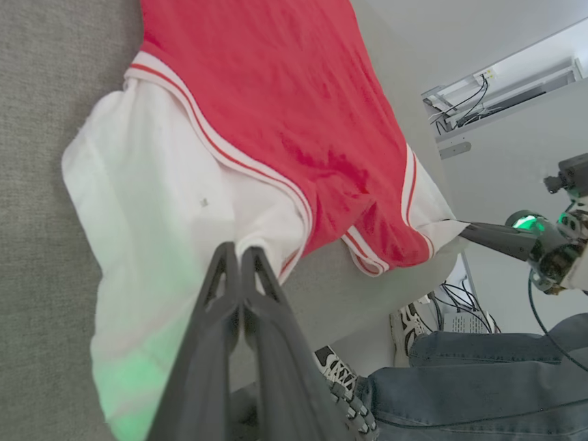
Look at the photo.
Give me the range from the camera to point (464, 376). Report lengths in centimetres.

Approximately 63.6 centimetres.

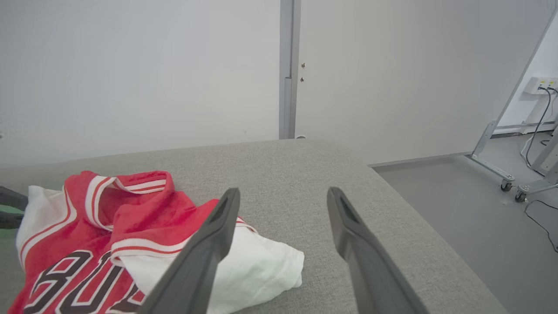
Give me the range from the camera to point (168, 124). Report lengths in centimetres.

Approximately 53.6 centimetres.

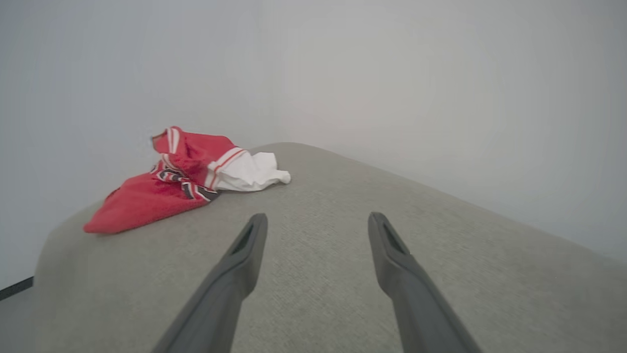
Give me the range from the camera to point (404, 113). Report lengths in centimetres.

Approximately 52.0 centimetres.

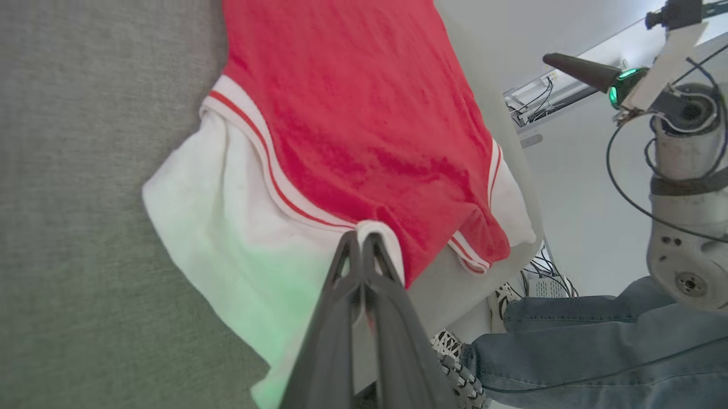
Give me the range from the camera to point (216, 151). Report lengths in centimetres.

Approximately 12.7 centimetres.

